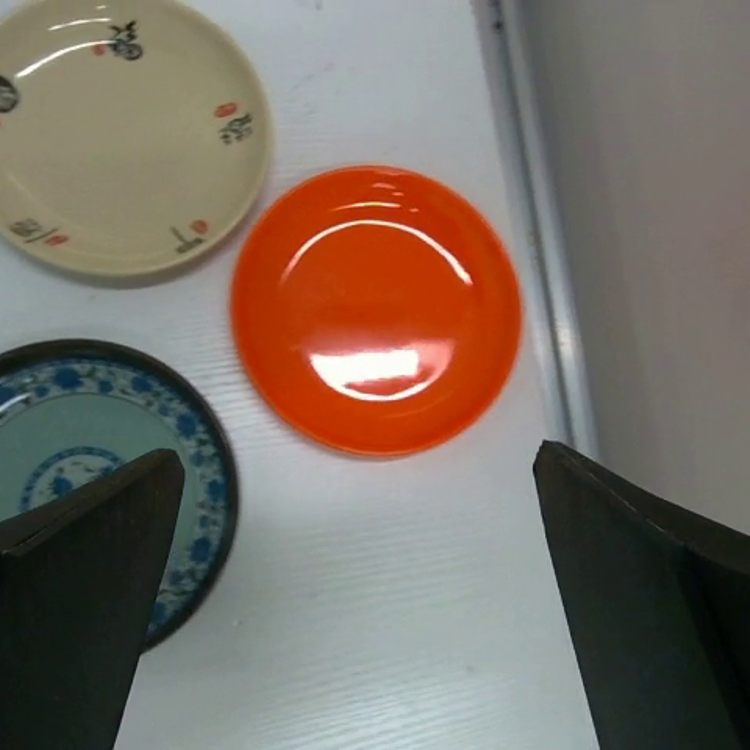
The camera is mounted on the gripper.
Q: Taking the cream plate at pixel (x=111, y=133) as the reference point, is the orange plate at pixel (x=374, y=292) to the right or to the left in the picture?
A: Right
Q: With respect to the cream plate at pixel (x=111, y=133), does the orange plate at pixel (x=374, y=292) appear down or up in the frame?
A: Down
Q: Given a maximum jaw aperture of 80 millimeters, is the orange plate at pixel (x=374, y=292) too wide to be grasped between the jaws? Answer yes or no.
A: Yes
